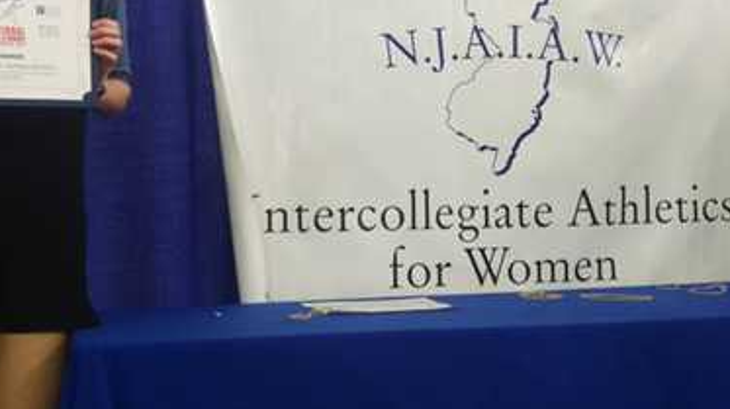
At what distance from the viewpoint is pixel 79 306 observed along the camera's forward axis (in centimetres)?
175

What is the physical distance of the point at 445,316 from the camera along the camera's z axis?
1.91 meters

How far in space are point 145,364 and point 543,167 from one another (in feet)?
4.19

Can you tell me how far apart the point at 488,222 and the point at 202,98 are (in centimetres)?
74

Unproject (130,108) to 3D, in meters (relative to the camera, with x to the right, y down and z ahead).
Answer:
(-0.53, -0.22, 2.39)

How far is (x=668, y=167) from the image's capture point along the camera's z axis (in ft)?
8.90

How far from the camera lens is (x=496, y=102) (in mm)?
2579

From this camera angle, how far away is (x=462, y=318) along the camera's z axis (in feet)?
6.20

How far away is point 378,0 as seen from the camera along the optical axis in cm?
249

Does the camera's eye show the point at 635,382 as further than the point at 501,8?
No

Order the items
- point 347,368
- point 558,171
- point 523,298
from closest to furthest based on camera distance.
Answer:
point 347,368
point 523,298
point 558,171

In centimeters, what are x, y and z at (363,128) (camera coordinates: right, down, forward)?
(0, -18, 249)

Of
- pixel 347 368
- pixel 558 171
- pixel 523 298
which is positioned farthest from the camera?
pixel 558 171

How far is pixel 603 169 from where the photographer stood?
105 inches

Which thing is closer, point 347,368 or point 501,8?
point 347,368

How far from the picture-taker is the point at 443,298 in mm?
2242

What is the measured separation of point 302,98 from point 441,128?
0.35m

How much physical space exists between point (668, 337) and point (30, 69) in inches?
45.8

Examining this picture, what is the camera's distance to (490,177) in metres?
2.58

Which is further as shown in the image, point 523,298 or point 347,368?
point 523,298

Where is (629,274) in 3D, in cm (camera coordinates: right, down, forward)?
(66, 17, 269)

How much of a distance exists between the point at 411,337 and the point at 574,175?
1.03 m

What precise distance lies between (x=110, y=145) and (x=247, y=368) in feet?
2.85
